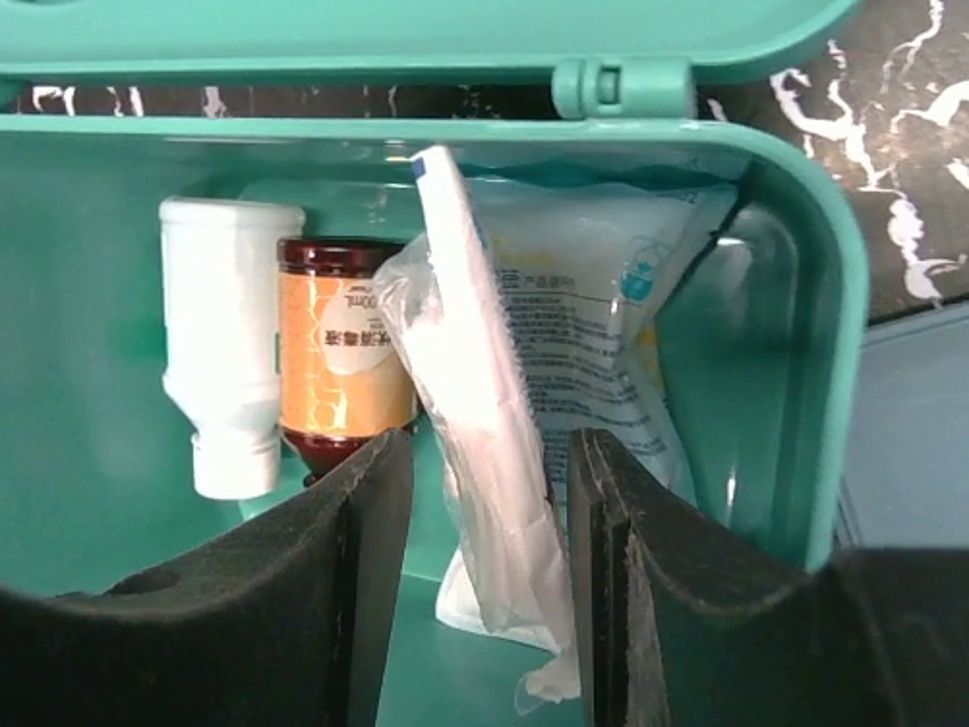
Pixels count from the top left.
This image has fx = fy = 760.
claw tip to the brown bottle at pixel (349, 393) distance	9.1 cm
the white bottle at pixel (221, 267) offset from the jaw tips along pointing direction	9.1 cm
the white bottle at pixel (221, 267) left or right of hand	left
